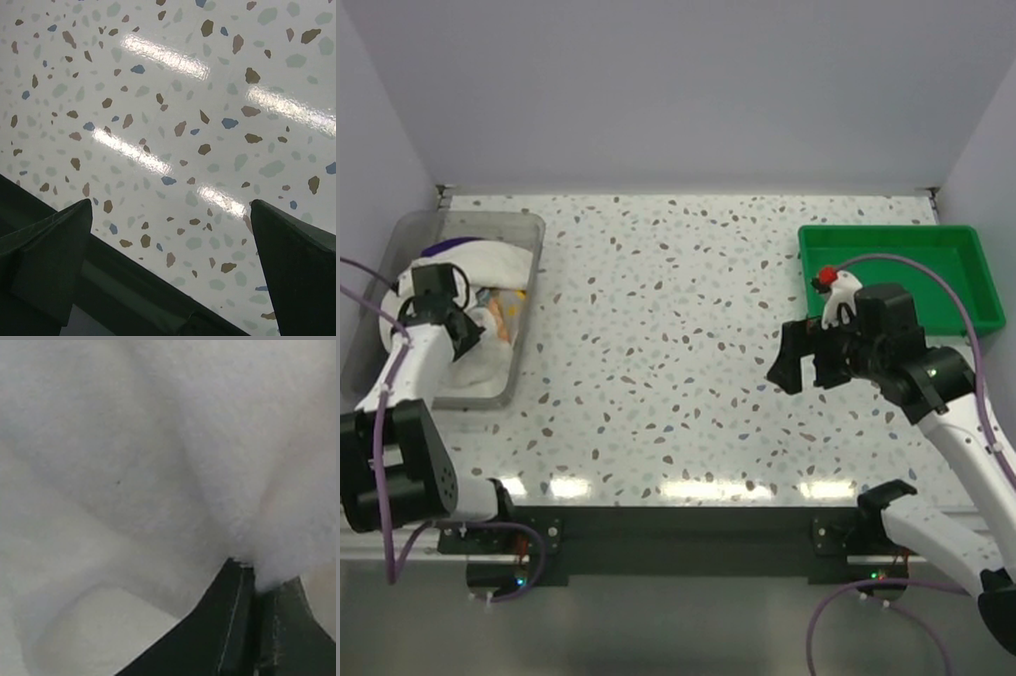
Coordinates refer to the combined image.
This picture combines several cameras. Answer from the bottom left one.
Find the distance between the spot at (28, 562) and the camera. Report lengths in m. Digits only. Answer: 0.17
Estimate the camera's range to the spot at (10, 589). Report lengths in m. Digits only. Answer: 0.17
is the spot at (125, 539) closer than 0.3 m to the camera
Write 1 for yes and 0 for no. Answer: 1
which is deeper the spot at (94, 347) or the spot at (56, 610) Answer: spot at (56, 610)
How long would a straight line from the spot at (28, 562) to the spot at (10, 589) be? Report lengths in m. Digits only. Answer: 0.01
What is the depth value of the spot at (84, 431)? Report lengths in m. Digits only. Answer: 0.14
